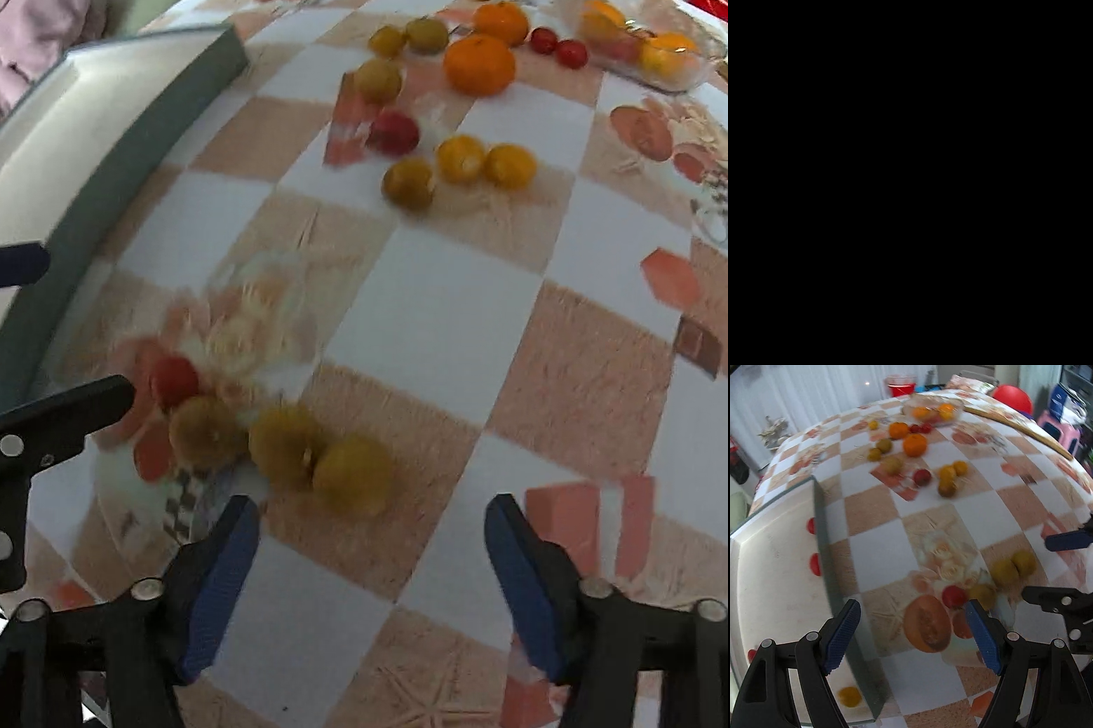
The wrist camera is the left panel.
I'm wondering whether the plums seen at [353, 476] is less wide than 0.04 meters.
yes
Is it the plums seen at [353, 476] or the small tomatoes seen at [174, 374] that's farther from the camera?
the small tomatoes
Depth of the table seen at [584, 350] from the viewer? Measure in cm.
about 14.8 centimeters
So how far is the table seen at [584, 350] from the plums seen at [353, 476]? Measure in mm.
about 98 millimeters
